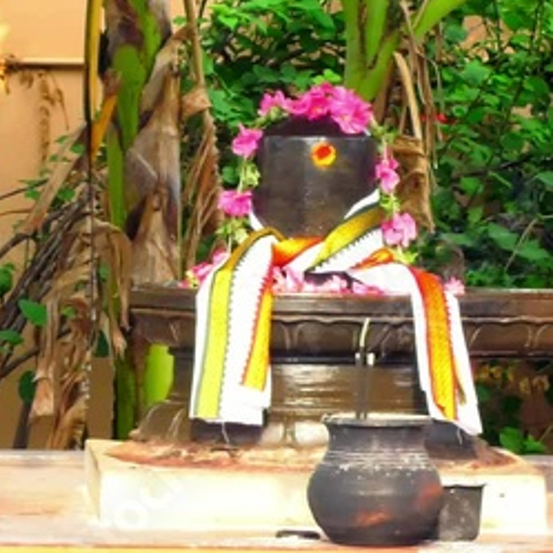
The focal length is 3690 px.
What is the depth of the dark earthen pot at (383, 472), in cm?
680.5
